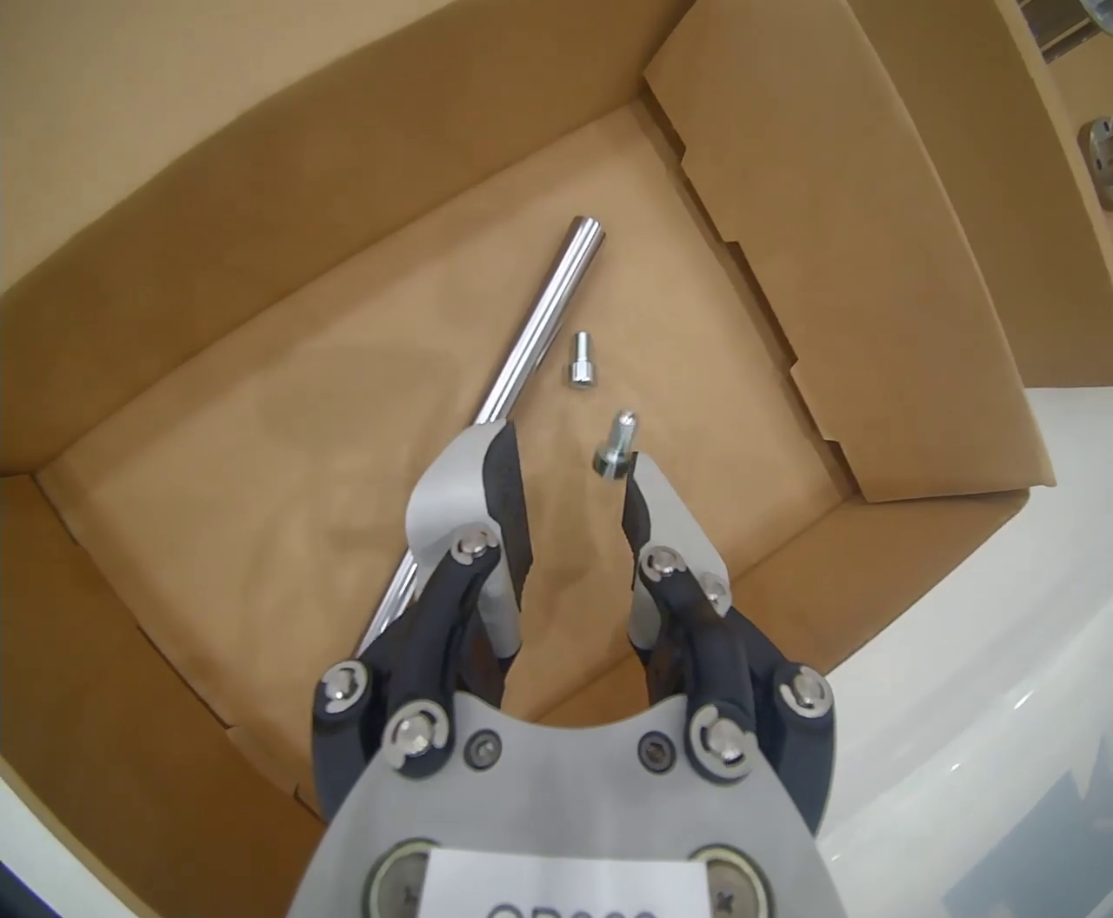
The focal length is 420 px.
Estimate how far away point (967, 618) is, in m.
0.222
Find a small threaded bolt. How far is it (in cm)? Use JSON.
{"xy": [581, 371], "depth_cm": 16.9}
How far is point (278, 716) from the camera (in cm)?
16.6
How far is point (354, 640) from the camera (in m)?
0.169
